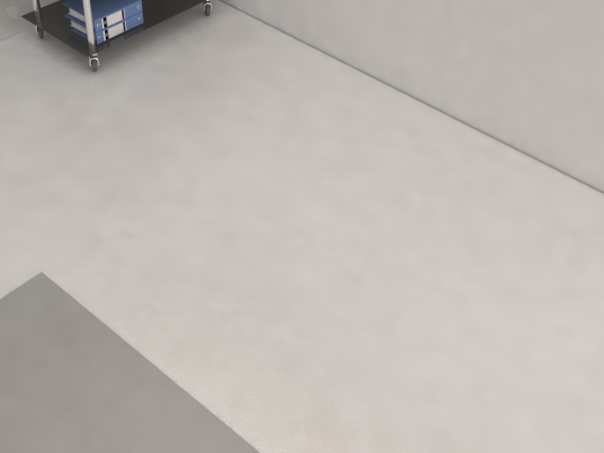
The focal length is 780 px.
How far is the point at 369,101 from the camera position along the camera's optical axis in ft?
13.5

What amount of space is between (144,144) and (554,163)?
2.00 metres

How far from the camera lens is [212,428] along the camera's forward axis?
270cm

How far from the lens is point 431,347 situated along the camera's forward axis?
9.89 ft

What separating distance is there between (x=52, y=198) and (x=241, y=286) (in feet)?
3.18

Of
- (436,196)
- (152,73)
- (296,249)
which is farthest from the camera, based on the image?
(152,73)

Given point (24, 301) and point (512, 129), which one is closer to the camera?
point (24, 301)

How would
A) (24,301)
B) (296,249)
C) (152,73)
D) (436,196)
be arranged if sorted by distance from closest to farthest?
(24,301), (296,249), (436,196), (152,73)

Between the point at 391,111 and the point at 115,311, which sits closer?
the point at 115,311

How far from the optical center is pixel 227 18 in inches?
182

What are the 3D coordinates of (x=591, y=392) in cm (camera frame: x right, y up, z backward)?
(107, -61, -292)

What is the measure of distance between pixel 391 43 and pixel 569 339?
1.82m

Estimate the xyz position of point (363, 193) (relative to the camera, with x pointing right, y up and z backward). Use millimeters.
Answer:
(285, 153, -3607)

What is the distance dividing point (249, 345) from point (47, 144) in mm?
1505

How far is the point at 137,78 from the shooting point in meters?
4.12

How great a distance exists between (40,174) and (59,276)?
2.09 ft

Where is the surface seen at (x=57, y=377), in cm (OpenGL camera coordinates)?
(-86, -53, -279)

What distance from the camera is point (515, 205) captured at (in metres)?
3.62

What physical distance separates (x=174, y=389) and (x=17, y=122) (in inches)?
68.5

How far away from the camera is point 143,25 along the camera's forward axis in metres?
4.24

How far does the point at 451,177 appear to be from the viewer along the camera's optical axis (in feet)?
12.2

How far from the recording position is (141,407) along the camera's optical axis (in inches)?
108

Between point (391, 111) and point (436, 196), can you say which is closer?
point (436, 196)
